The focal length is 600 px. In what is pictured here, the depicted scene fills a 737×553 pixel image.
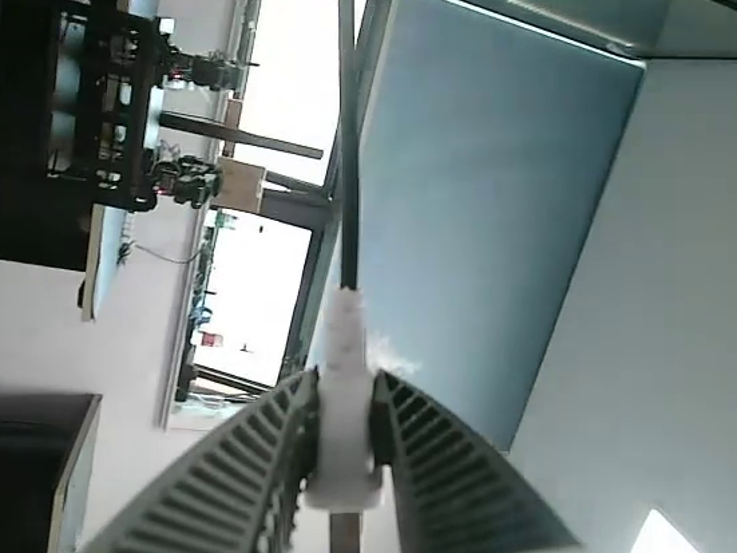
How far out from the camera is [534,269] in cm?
191.7

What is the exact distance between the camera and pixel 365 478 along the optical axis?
0.376 feet

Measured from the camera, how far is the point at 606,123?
1785mm

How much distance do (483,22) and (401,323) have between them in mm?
893

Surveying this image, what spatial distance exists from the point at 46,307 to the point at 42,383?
0.869 feet

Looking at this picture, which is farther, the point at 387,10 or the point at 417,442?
the point at 387,10

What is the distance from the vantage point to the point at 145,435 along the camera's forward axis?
206.4 centimetres

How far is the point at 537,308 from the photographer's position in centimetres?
197.2

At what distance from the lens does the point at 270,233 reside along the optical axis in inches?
79.27

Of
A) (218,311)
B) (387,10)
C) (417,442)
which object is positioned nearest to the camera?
(417,442)

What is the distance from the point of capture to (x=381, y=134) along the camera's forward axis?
1.643 m

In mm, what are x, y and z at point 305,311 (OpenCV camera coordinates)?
(-222, 122, 2123)

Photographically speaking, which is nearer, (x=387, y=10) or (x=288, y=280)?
(x=387, y=10)

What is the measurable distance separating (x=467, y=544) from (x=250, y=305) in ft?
6.759

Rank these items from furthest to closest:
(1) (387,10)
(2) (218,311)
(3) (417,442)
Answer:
(2) (218,311)
(1) (387,10)
(3) (417,442)

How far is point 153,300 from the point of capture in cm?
190.4

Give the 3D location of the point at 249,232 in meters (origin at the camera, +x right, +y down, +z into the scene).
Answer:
(-0.396, -0.147, 1.996)

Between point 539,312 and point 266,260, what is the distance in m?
0.924

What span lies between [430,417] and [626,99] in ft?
6.231

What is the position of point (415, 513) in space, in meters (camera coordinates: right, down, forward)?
(0.007, 0.035, 0.089)

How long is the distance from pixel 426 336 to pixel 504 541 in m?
1.853

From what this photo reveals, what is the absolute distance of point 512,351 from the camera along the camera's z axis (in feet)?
6.612

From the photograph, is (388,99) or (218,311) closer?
(388,99)
